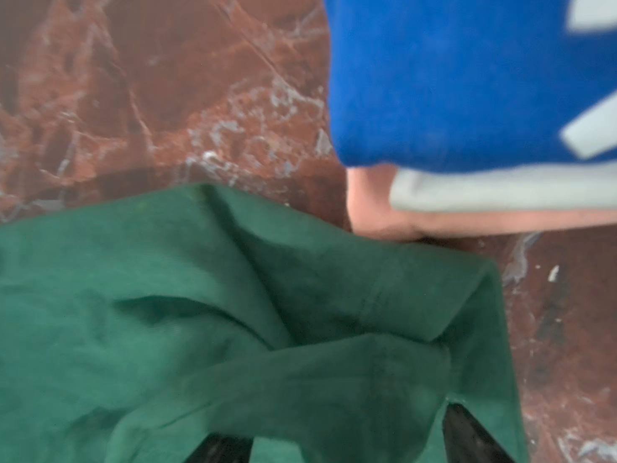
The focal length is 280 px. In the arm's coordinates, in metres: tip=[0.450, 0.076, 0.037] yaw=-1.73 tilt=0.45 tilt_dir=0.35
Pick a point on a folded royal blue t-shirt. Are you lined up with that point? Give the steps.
Folded royal blue t-shirt: at (432, 87)
Where the gripper would land: (355, 378)
Offset right in the image: about 0.024 m
Offset up in the image: about 0.079 m
Image right, in the arm's axes = (cos(yaw), sin(yaw)) = (cos(-1.73), sin(-1.73)) = (-0.159, -0.987)
Image up, in the arm's axes = (-sin(yaw), cos(yaw)) = (0.987, -0.159)
Move = offset right * image right + offset up * image up = 0.024 * (-0.159, -0.987) + 0.079 * (0.987, -0.159) = (0.074, -0.036) m
Goal = tip + move = (0.450, 0.076) + (0.074, -0.036) = (0.524, 0.040) m
Length of the move = sqrt(0.074^2 + (-0.036)^2) = 0.082 m
Lined up (within 0.02 m)? 0.082 >= 0.02, so no
